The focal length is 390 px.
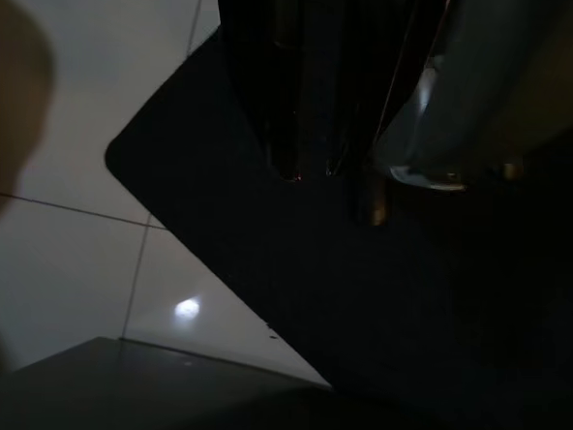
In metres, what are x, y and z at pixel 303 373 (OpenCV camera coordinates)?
(0.030, 0.273, 0.658)

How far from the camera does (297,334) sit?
2.255 feet

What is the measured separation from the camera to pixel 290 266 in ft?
2.278

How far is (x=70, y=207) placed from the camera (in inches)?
27.69

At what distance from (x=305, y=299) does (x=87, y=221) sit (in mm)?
422

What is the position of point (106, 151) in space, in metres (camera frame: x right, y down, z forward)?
(-0.335, -0.118, 0.711)

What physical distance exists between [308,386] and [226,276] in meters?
0.237

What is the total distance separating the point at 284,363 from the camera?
0.659m

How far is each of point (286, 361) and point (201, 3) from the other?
0.664 m

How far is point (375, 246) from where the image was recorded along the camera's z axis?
2.279 feet

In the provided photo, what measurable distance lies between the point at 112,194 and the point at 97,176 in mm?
47

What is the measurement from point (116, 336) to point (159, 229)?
20.4cm

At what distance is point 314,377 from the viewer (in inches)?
25.87

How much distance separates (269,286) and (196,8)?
52.8 centimetres

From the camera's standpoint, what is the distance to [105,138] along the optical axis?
0.716m

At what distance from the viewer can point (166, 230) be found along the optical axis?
2.261ft

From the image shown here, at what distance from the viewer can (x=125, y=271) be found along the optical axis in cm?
68.0

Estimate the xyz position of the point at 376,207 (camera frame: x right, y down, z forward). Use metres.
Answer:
(0.161, -0.013, 0.683)
